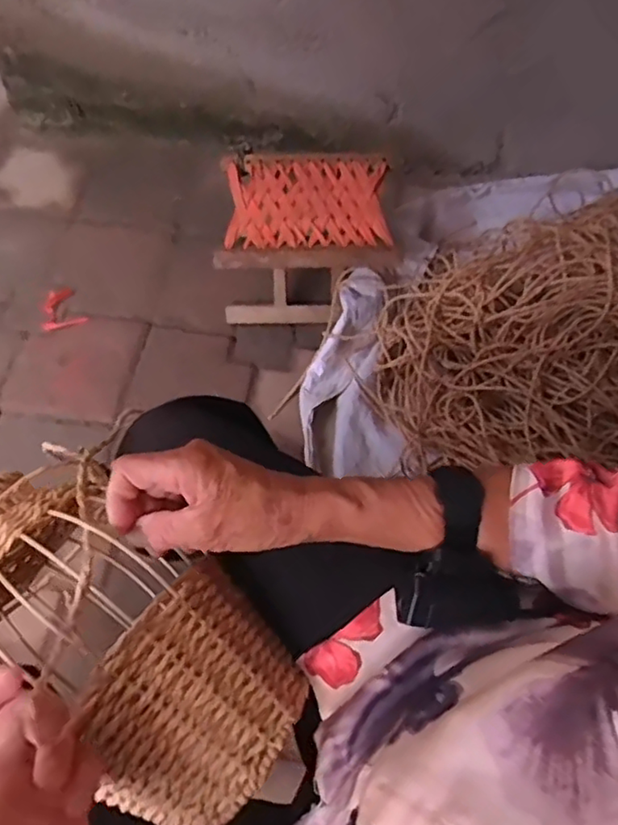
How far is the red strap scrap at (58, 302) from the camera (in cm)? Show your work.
Edge pixels: (43, 321), (88, 321)
Real size ~ 8.0 cm
Size in pixels = 88 - 43 = 45 px
Focal length ~ 630 px
Depth = focal length * real size / size in pixels = 630 * 8.0 / 45 = 112.0 cm
